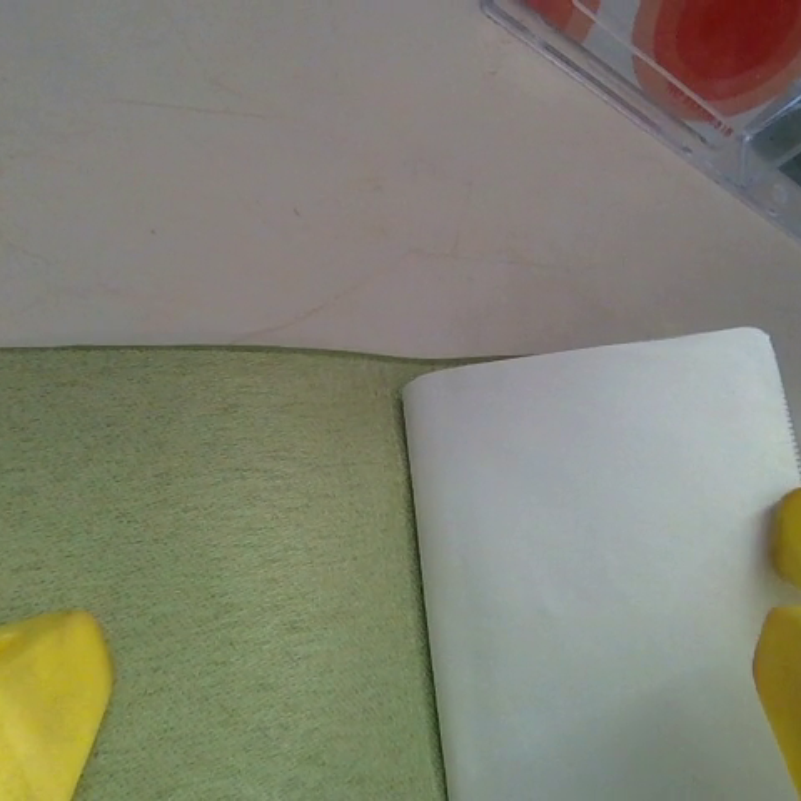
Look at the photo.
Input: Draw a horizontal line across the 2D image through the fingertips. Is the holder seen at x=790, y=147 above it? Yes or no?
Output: Yes.
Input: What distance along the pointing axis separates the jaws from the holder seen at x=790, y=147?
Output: 5.9 in.
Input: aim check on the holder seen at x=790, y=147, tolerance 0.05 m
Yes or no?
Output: no
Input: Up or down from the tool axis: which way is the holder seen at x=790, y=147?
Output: Up.
